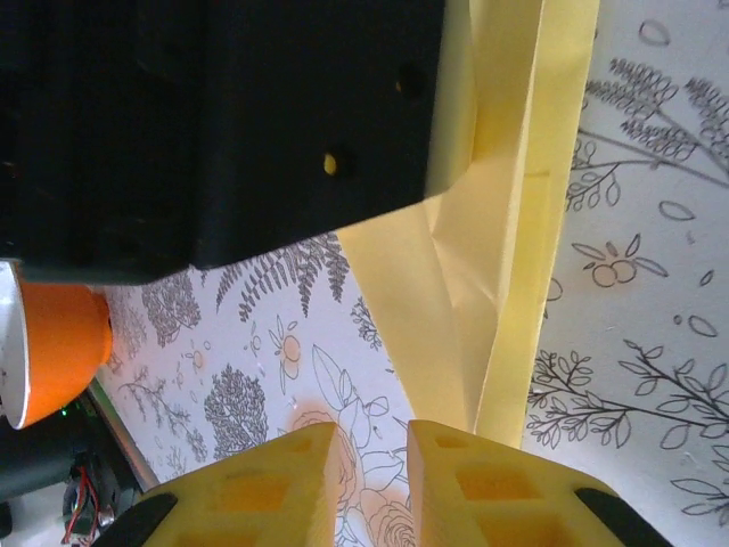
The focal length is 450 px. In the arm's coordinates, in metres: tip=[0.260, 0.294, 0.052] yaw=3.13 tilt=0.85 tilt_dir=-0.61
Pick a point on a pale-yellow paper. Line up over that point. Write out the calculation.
Pale-yellow paper: at (451, 268)
Spot straight below the gripper: (468, 401)
Gap right in the image ~ -0.003 m
Gap up in the image ~ 0.037 m
Image right, in the arm's axes = (cos(yaw), sin(yaw)) = (cos(3.13), sin(3.13)) = (-1.000, 0.012)
Image up, in the arm's axes = (-sin(yaw), cos(yaw)) = (-0.012, -1.000)
Move = gap right * image right + gap up * image up = -0.003 * (-1.000, 0.012) + 0.037 * (-0.012, -1.000) = (0.003, -0.037) m
Target = tip + move = (0.260, 0.294) + (0.003, -0.037) = (0.263, 0.257) m
Length of the move = sqrt(0.003**2 + (-0.037)**2) = 0.037 m
Lined up before the move (within 0.02 m)? 0.037 >= 0.02, so no
